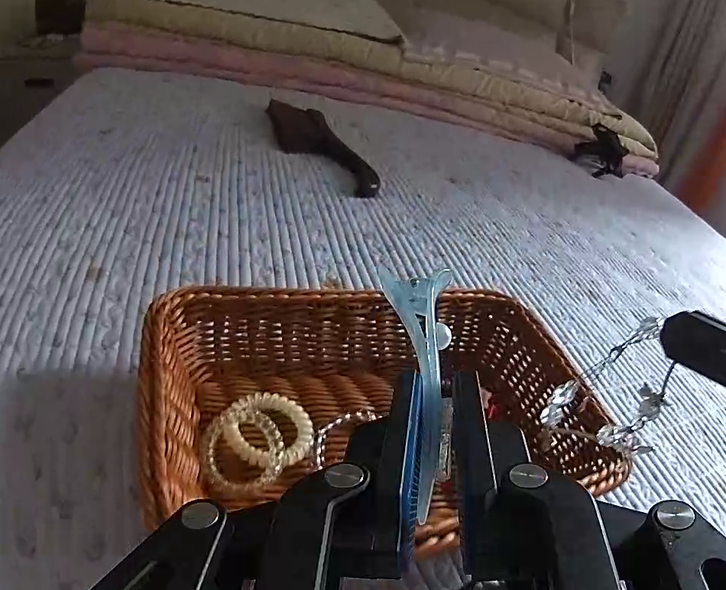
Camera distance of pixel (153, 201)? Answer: 18.8 inches
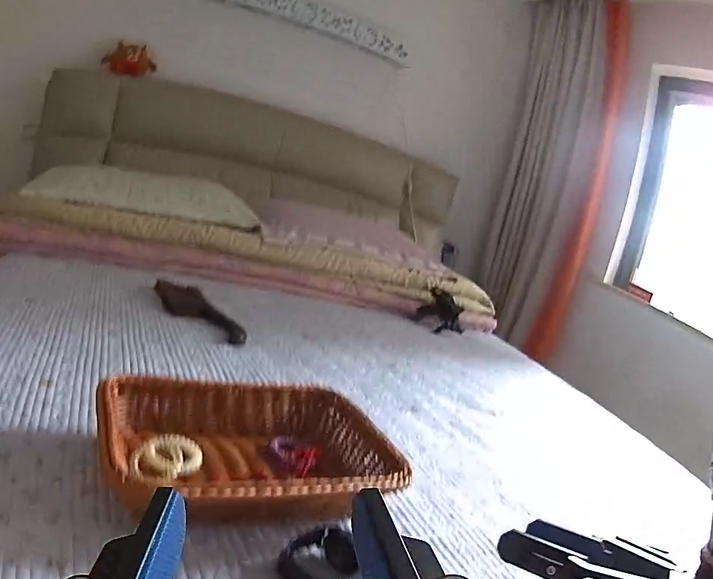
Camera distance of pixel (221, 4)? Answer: 66.6 inches
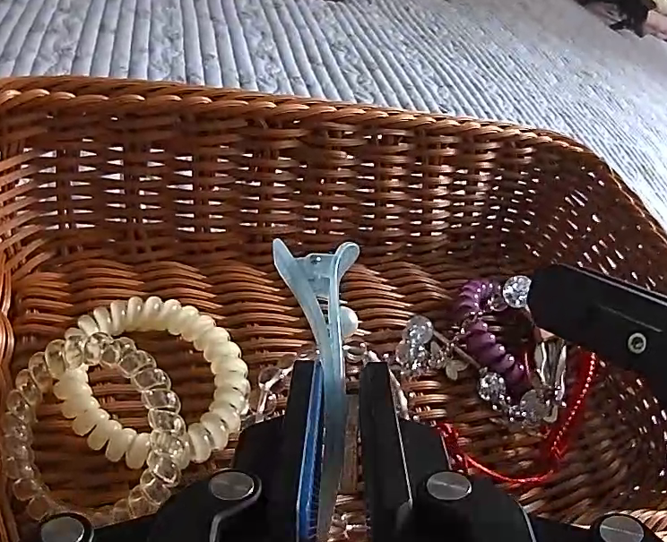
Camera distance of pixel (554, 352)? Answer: 7.5 inches
